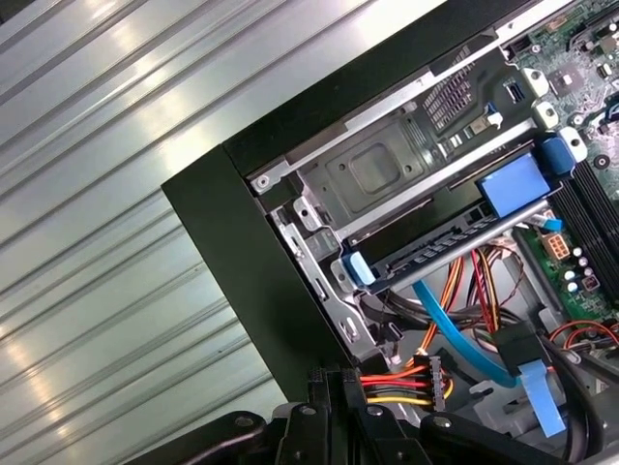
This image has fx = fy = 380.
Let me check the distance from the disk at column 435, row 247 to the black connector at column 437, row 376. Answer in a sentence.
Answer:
Taking depth into account, the disk at column 435, row 247 and the black connector at column 437, row 376 are 6.2 centimeters apart.
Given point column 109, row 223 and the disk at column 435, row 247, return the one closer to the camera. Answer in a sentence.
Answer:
Checking point column 109, row 223 against the disk at column 435, row 247, the one with less depth is the disk at column 435, row 247.
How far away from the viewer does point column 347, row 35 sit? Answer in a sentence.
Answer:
Point column 347, row 35 has a depth from the camera of 34.1 centimeters.
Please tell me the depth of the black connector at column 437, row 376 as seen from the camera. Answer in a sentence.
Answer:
The black connector at column 437, row 376 lies at roughly 17.8 centimeters from the camera.
